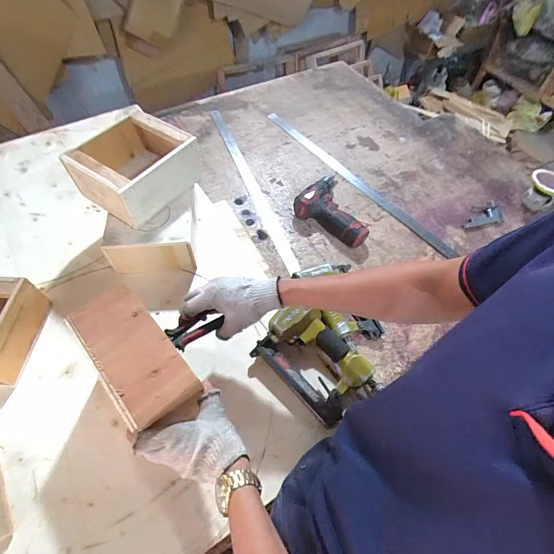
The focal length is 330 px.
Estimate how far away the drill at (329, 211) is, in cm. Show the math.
Edges: (314, 182), (355, 248)
Actual span ≈ 19.8 cm
Span in the image = √((355 − 314)² + (248 − 182)²) = 78 px
Depth = focal length × actual span ÷ span in the image = 330 × 19.8 ÷ 78 = 83.8 cm
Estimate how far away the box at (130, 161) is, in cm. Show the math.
Edges: (88, 200), (179, 128)
Actual span ≈ 23.5 cm
Span in the image = √((179 − 88)² + (200 − 128)²) = 116 px
Depth = focal length × actual span ÷ span in the image = 330 × 23.5 ÷ 116 = 66.9 cm
